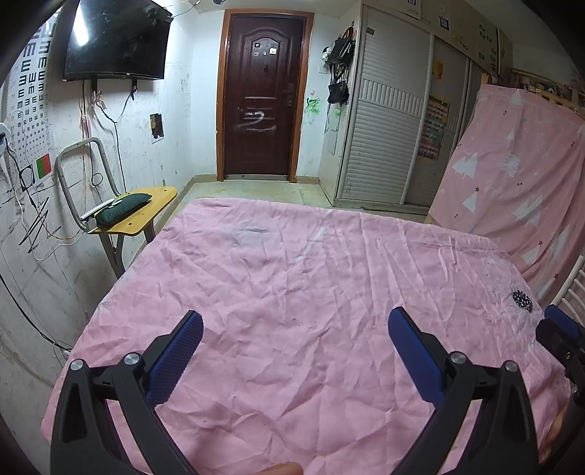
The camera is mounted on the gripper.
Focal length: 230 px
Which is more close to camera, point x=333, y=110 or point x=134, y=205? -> point x=134, y=205
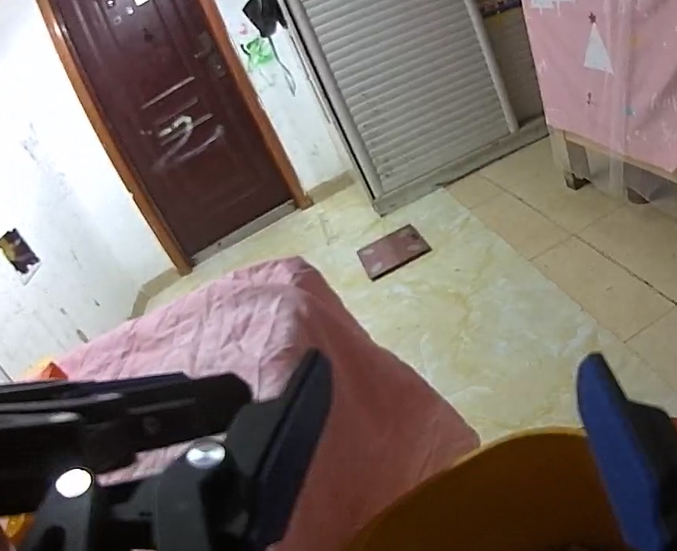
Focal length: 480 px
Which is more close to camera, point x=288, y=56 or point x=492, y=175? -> point x=492, y=175
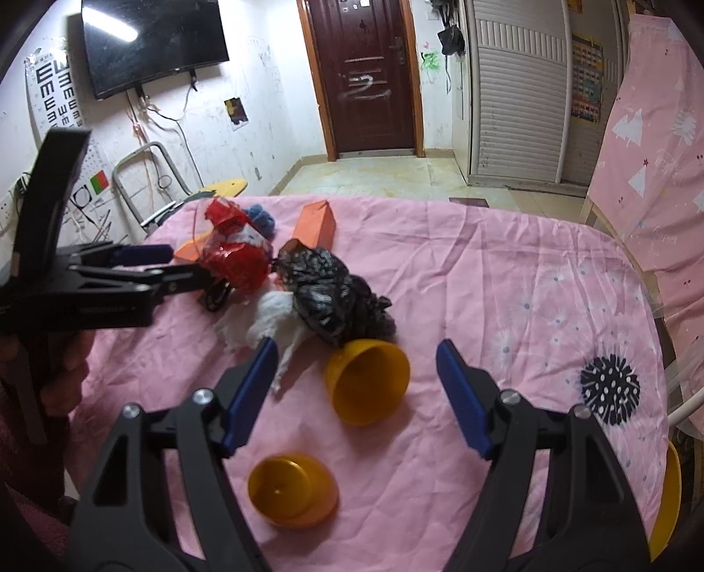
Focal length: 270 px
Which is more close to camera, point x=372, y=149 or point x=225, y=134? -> point x=225, y=134
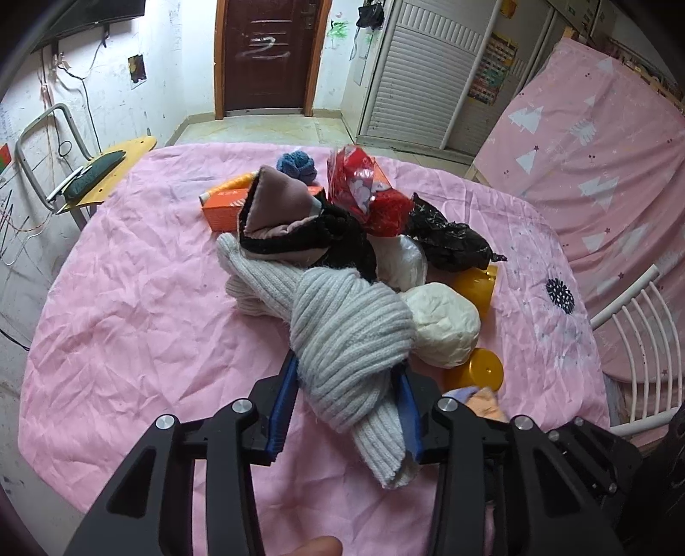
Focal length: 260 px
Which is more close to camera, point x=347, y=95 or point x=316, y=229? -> point x=316, y=229
